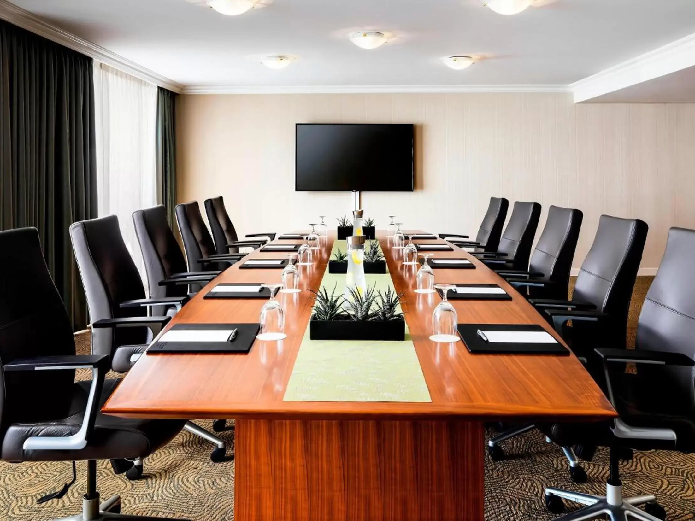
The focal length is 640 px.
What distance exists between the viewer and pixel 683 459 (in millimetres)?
2761

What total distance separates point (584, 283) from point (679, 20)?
118 inches

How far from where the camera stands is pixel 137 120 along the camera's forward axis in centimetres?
696

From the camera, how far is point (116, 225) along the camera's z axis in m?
3.05

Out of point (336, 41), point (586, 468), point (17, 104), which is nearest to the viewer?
point (586, 468)

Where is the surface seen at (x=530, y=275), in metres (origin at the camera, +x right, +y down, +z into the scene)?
(1.06, 0.09, 3.68)

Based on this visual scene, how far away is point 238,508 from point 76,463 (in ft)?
4.77

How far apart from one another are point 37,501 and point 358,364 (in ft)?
5.14

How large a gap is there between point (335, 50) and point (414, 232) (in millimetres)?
1867

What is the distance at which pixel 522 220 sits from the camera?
465 cm

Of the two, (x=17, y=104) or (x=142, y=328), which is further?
(x=17, y=104)

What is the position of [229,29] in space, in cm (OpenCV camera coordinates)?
(-94, -183, 515)

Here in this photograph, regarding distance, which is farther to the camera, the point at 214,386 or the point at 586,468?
the point at 586,468

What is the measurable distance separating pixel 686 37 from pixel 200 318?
503 cm

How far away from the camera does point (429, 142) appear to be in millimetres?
8105

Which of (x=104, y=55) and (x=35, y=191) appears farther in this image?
(x=104, y=55)

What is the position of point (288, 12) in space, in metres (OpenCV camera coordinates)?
(-0.42, -1.77, 4.62)

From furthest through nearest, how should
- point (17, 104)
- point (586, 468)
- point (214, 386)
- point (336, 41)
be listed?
point (336, 41), point (17, 104), point (586, 468), point (214, 386)

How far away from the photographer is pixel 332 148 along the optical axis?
8027 mm

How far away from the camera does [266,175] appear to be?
26.8 feet

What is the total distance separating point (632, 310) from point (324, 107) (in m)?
4.36

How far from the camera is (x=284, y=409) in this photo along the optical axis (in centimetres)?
137

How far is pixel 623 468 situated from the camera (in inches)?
106
